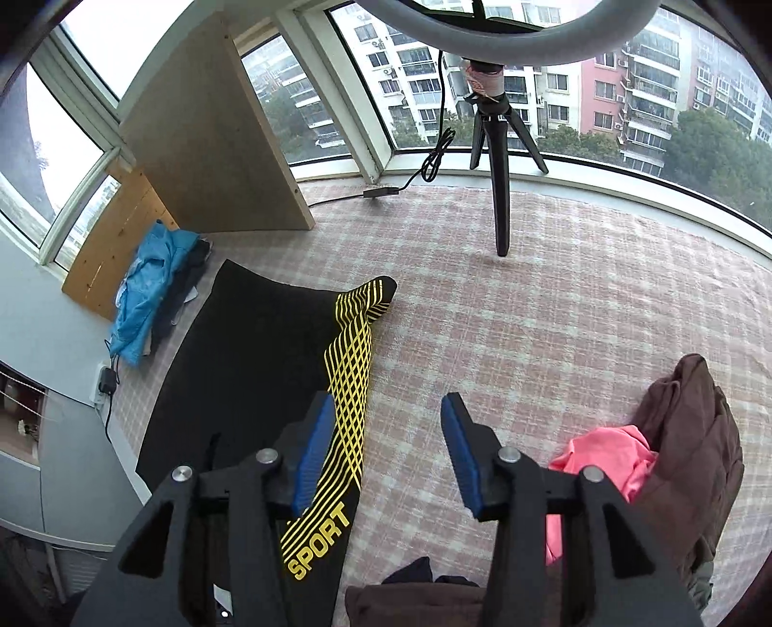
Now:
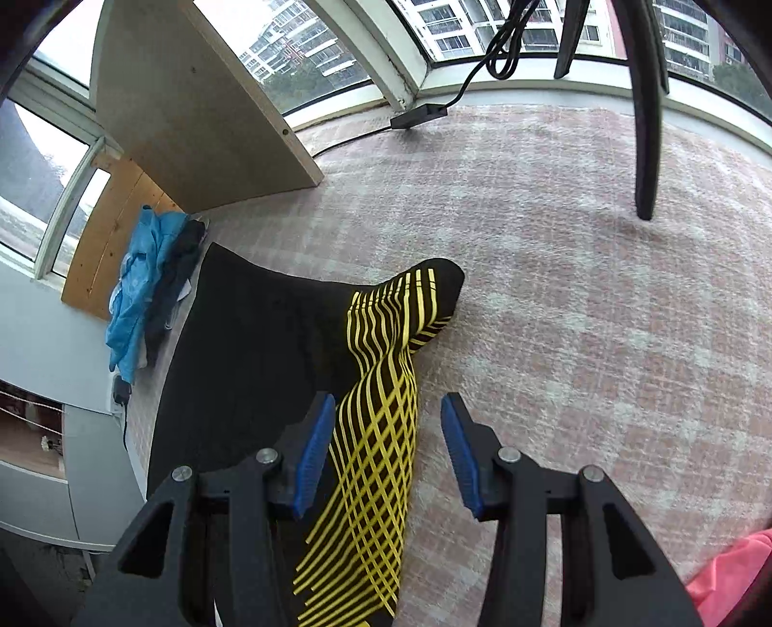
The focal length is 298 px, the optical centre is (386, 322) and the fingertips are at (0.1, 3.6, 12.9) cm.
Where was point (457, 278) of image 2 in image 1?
[393, 286]
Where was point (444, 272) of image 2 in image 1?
[386, 282]
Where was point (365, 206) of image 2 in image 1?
[344, 247]
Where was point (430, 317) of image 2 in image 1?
[379, 302]
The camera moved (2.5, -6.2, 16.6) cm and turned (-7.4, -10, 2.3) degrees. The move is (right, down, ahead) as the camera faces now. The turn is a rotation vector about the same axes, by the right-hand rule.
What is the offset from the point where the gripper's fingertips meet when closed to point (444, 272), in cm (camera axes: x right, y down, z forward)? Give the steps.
Same point in image 1: (386, 282)
Lens distortion: small
Corrected for the turn = (386, 282) rotated by (7.4, 10, -2.3) degrees = (437, 240)
Shift in y = 240 - 272 = -32 px
Pixels from centre = 240 - 322 = -82 px
Depth = (focal length * move down - pixels from centre * move ahead) / shift = (298 * (-6.2) - (-82) * 16.6) / (-32) = (-1847.6 - (-1361.2)) / (-32) = -486.4 / (-32) = 15.2 cm
Right of the camera ≈ 3.1 cm
Down from the camera ≈ -2.7 cm
Offset = (right, down, depth) - fingertips = (3.1, -2.7, 15.2) - (0.1, 3.6, 12.9) = (3.0, -6.3, 2.3) cm
Between the fingers? no
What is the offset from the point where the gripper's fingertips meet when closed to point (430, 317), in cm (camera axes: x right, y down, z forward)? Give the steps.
Same point in image 1: (379, 302)
Lens distortion: small
Corrected for the turn = (379, 302) rotated by (7.4, 10, -2.3) degrees = (430, 261)
Shift in y = 261 - 317 = -56 px
Pixels from centre = 261 - 322 = -61 px
Depth = (focal length * move down - pixels from centre * move ahead) / shift = (298 * (-6.2) - (-61) * 16.6) / (-56) = (-1847.6 - (-1012.6)) / (-56) = -835 / (-56) = 14.9 cm
Right of the camera = (x - centre x) * depth / focal length = (430 - 386) * 14.9 / 298 = 2.2 cm
Down from the camera = (y - centre y) * depth / focal length = (317 - 322) * 14.9 / 298 = -0.2 cm
Offset = (right, down, depth) - fingertips = (2.2, -0.2, 14.9) - (0.1, 3.6, 12.9) = (2.1, -3.8, 2.0) cm
Between the fingers? no
